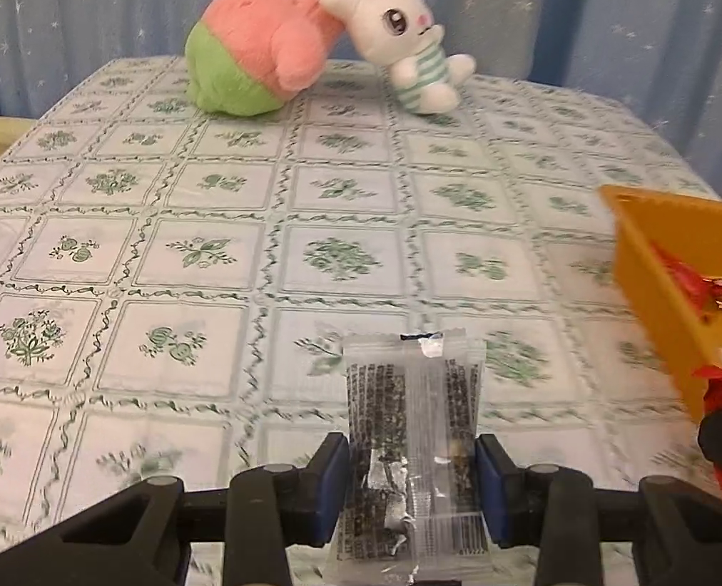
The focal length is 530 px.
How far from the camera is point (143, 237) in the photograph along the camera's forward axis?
371 mm

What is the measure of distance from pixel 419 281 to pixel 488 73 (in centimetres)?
52.3

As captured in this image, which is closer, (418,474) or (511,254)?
(418,474)

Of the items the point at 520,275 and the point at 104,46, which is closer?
the point at 520,275

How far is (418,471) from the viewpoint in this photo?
14.1 cm

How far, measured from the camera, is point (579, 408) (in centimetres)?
28.8

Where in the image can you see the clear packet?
[412,458]

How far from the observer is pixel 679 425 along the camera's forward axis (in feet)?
0.917

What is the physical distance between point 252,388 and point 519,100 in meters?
0.550

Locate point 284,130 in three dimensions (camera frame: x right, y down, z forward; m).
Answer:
(-0.078, -0.161, 0.512)

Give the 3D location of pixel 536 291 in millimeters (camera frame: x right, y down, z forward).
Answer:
(123, -2, 363)

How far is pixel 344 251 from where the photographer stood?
1.241ft

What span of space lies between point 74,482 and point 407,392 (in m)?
0.185

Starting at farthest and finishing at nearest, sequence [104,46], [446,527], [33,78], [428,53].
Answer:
[33,78]
[104,46]
[428,53]
[446,527]

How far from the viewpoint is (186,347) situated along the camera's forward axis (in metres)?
0.300

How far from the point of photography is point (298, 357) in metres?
0.302

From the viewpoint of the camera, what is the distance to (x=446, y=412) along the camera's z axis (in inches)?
5.88

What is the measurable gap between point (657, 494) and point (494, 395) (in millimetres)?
214
